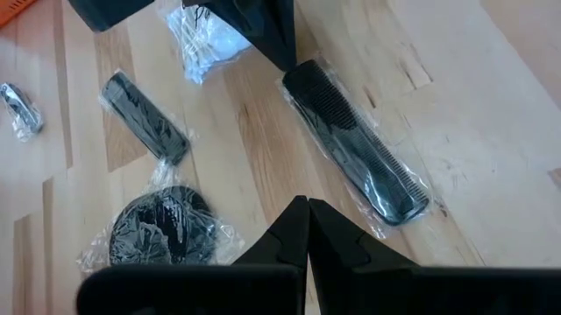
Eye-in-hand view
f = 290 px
Depth ordering question: the surface at (31, 38) in front of the surface at (421, 157) relative to the camera? (yes/no) -> No.
camera distance: the surface at (24, 19) less than the surface at (273, 19)? (yes/no) -> No.
How far is the surface at (416, 177) away from the surface at (525, 30)? Tell me briefly. -> Somewhere around 10 centimeters.
Find the depth of the surface at (416, 177). Tell me briefly. -> It's 16 centimeters away.
Less than 6.3 centimeters from the camera: is that where the surface at (538, 42) is? (yes/no) -> No.
How far does the surface at (31, 38) sit from the surface at (24, 19)? Tell me briefly. -> roughly 4 centimeters
Please give distance of the surface at (538, 42) from the surface at (273, 19). Tell me briefly. -> Close to 15 centimeters.
Tell me if the surface at (525, 30) is nearer to the camera than 7 centimeters. (yes/no) -> No.
